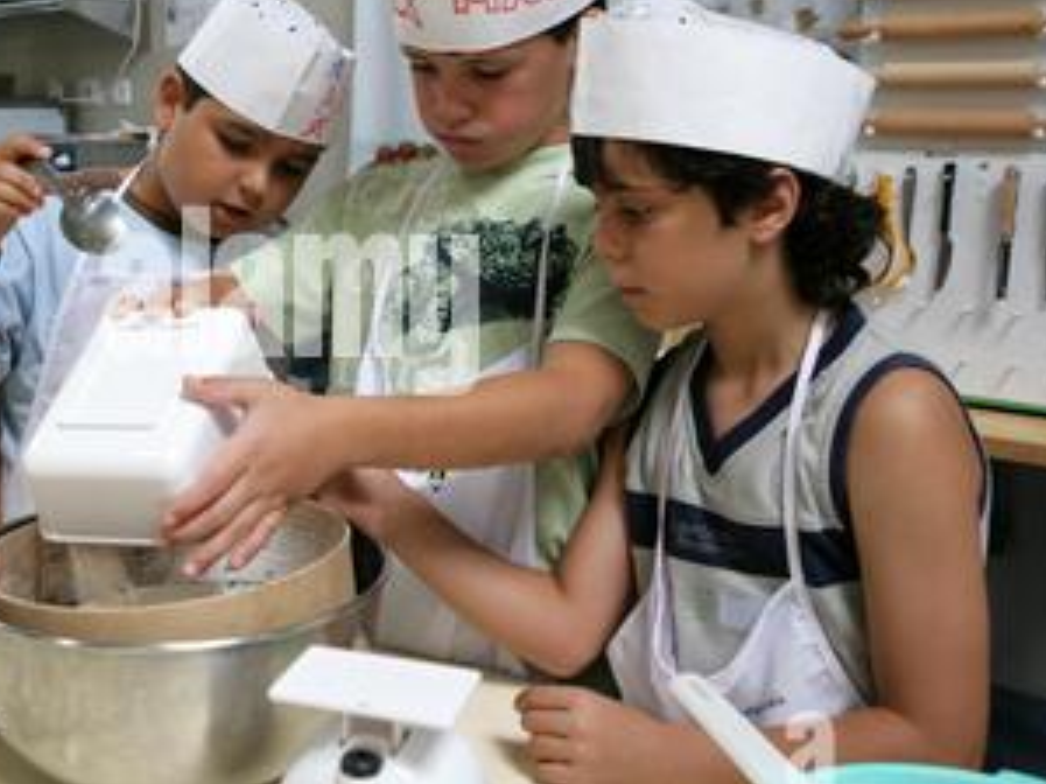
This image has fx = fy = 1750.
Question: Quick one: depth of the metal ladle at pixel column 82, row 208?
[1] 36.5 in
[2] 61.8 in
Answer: 2

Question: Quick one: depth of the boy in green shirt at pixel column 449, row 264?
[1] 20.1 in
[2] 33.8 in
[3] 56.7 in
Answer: 3

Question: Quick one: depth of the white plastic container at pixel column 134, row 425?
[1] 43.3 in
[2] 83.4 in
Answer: 1

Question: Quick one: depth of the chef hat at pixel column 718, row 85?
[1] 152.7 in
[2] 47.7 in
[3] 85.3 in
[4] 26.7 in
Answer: 2

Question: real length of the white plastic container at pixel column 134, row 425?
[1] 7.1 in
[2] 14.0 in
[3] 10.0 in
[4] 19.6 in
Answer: 1

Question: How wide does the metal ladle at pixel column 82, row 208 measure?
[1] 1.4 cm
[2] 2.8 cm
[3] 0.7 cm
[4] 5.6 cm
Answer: 4

